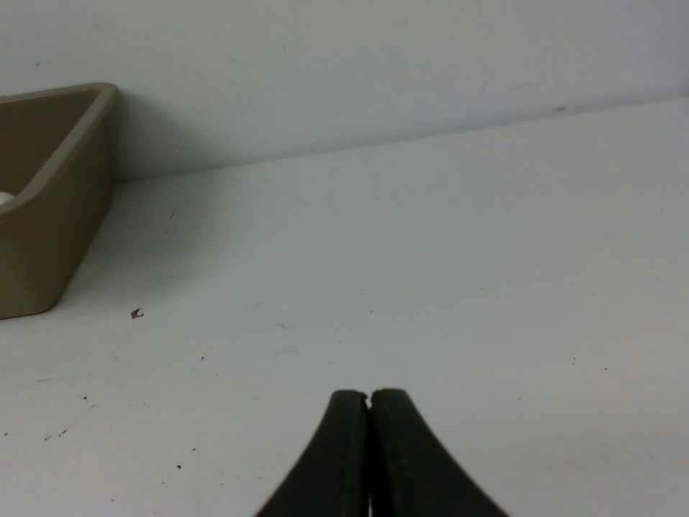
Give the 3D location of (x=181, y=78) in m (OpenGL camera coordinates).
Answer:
(-0.137, 0.151, -0.553)

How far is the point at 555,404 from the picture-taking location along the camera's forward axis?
316 millimetres

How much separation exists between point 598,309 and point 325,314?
0.518ft

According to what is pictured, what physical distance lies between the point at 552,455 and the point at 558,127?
0.349 metres

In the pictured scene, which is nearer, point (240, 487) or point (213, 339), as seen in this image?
point (240, 487)

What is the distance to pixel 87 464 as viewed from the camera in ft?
1.071

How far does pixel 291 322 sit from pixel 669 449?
212mm

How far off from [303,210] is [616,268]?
0.231 m

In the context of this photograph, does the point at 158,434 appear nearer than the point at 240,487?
No

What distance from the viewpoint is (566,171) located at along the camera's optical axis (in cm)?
49.9

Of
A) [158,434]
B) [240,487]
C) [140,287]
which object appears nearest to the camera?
[240,487]

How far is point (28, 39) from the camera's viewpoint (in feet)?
1.742

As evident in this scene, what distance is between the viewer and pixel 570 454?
0.291 meters

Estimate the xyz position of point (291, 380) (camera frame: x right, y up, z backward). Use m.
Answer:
(-0.029, -0.067, -0.355)

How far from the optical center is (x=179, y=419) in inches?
13.51

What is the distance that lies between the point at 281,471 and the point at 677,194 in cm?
33.1

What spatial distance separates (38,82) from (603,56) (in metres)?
0.476

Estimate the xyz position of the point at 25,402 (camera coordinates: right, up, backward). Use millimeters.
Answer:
(-181, -82, -371)

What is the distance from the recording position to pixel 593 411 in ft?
1.014

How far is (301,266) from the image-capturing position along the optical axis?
445 mm

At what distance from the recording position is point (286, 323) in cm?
39.7

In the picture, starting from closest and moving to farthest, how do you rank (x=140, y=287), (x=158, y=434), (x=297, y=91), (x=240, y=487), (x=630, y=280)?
1. (x=240, y=487)
2. (x=158, y=434)
3. (x=630, y=280)
4. (x=140, y=287)
5. (x=297, y=91)
